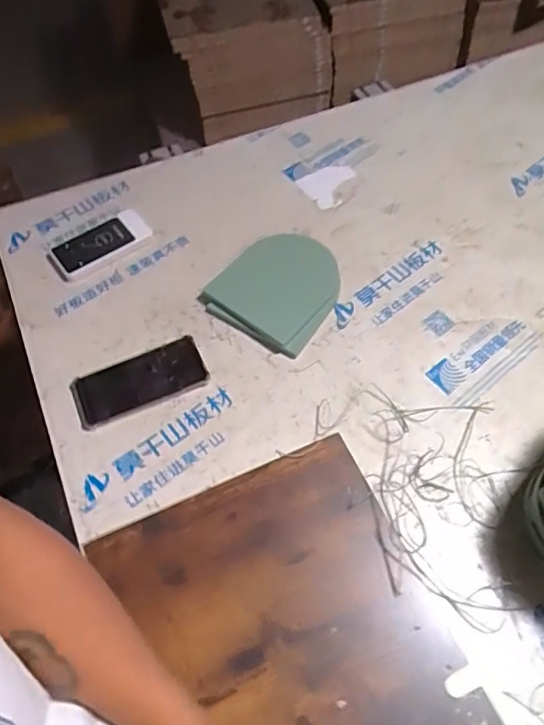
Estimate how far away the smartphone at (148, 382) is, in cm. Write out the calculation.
Edges: (76, 406), (201, 357)
Actual span across the line of sight ≈ 17.6 cm
Span in the image = √((201 - 76)² + (406 - 357)²) = 134 px
Focal length ≈ 540 px
Depth = focal length · actual span / span in the image = 540 · 17.6 / 134 = 70.9 cm
